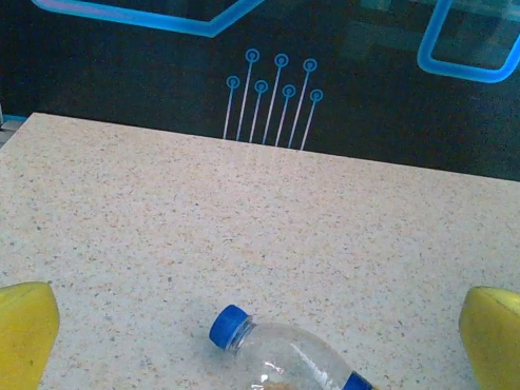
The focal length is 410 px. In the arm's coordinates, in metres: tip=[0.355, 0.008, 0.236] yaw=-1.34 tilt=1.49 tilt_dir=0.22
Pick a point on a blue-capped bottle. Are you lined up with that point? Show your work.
Blue-capped bottle: pixel (284, 378)
Going straight down, the gripper lands: below the image
Error right in the image ≈ 0.051 m
Error up in the image ≈ 0.089 m
Image right, in the arm's axes = (cos(yaw), sin(yaw)) = (cos(-1.34), sin(-1.34)) = (0.229, -0.973)
Image up, in the arm's axes = (-sin(yaw), cos(yaw)) = (0.973, 0.229)
Move = error right × image right + error up × image up = 0.051 × (0.229, -0.973) + 0.089 × (0.973, 0.229) = (0.098, -0.029) m
Target = tip + move = (0.355, 0.008) + (0.098, -0.029) = (0.453, -0.021) m
Distance to move = √(0.098² + (-0.029)²) = 0.102 m
Lined up (within 0.02 m)? 0.102 ≥ 0.02, so no
